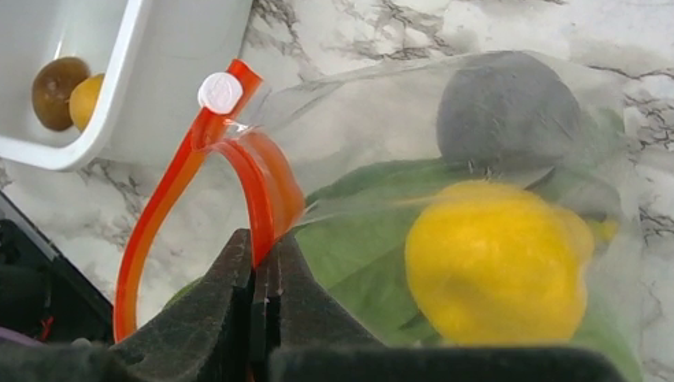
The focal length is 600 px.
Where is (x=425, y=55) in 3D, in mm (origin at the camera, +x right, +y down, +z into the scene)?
(63, -98, 430)

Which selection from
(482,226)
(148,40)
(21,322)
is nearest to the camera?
(482,226)

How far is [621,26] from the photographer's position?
376mm

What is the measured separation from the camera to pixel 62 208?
0.575 meters

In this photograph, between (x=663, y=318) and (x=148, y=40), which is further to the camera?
(x=148, y=40)

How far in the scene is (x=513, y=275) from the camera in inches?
9.33

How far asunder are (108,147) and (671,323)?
0.350 metres

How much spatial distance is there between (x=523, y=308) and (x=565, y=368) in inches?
8.36

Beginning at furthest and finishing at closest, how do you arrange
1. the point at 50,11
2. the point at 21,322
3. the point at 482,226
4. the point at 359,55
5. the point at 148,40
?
the point at 50,11 > the point at 21,322 > the point at 359,55 > the point at 148,40 > the point at 482,226

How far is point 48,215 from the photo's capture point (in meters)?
0.581

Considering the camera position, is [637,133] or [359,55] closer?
[637,133]

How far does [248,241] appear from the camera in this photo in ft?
0.421

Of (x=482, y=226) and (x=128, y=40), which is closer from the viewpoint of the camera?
(x=482, y=226)

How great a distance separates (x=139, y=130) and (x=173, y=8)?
3.42 inches

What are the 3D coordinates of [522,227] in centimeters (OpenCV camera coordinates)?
(7.3, 1.4, 24.1)

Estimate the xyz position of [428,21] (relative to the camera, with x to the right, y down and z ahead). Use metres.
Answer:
(0.065, -0.124, 0.433)

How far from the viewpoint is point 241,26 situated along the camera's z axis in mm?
484

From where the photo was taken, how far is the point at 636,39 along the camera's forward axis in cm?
37.1

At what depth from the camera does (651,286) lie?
1.133 feet

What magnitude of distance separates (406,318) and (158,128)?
0.789 ft

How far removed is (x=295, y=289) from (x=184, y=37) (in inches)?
13.93

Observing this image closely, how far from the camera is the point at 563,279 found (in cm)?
23.6

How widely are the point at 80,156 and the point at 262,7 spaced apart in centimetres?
22.1
